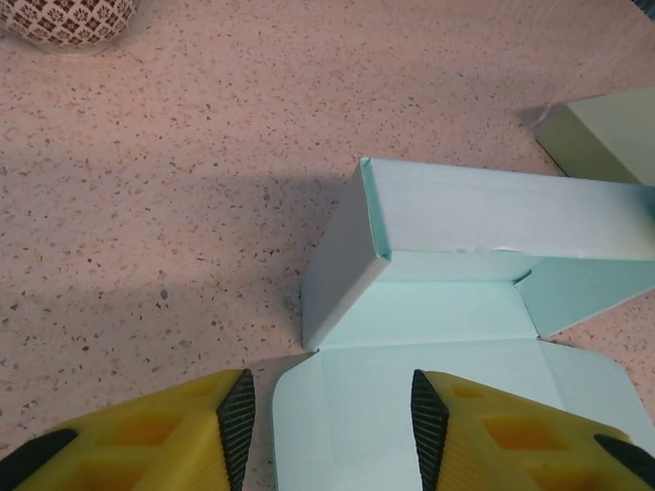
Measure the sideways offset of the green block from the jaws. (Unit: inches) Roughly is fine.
8 inches right
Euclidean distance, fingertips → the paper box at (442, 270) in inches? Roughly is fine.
approximately 6 inches
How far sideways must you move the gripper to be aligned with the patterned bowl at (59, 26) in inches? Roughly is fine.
6 inches left
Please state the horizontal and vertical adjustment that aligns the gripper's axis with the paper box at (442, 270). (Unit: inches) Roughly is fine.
3 inches right / 2 inches down
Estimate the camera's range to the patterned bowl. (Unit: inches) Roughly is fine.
approximately 9 inches
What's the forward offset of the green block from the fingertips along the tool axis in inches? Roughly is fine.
approximately 10 inches
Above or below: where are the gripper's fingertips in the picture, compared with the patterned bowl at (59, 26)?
below
